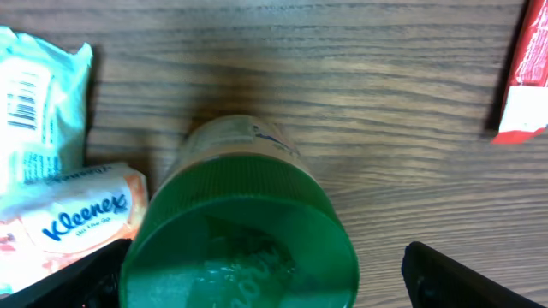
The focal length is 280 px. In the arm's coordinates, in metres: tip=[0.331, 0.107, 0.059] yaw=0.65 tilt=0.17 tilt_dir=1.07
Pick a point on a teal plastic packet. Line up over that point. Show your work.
Teal plastic packet: at (44, 73)
Spot straight below the gripper: (271, 254)
Offset right in the picture ~ -0.083 m
Offset up in the picture ~ 0.057 m
Picture right, in the arm's axes = (cos(yaw), sin(yaw)) = (cos(0.65), sin(0.65)) = (0.796, 0.605)
Picture up, in the arm's axes = (-sin(yaw), cos(yaw)) = (-0.605, 0.796)
Move = offset right * picture right + offset up * picture up = -0.083 * (0.796, 0.605) + 0.057 * (-0.605, 0.796) = (-0.101, -0.005) m
New position = tip + move = (0.331, 0.107) + (-0.101, -0.005) = (0.230, 0.102) m
Distance to move = sqrt((-0.101)**2 + (-0.005)**2) = 0.101 m
Lined up already (within 0.02 m)? 0.101 >= 0.02, so no
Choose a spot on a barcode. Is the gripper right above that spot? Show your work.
Barcode: at (21, 94)
Spot straight below the gripper: (271, 254)
Offset right in the picture ~ -0.093 m
Offset up in the picture ~ 0.049 m
Picture right, in the arm's axes = (cos(yaw), sin(yaw)) = (cos(0.65), sin(0.65)) = (0.796, 0.605)
Picture up, in the arm's axes = (-sin(yaw), cos(yaw)) = (-0.605, 0.796)
Move = offset right * picture right + offset up * picture up = -0.093 * (0.796, 0.605) + 0.049 * (-0.605, 0.796) = (-0.104, -0.017) m
New position = tip + move = (0.331, 0.107) + (-0.104, -0.017) = (0.227, 0.090) m
Distance to move = sqrt((-0.104)**2 + (-0.017)**2) = 0.105 m
Lined up (within 0.02 m)? 0.105 >= 0.02, so no
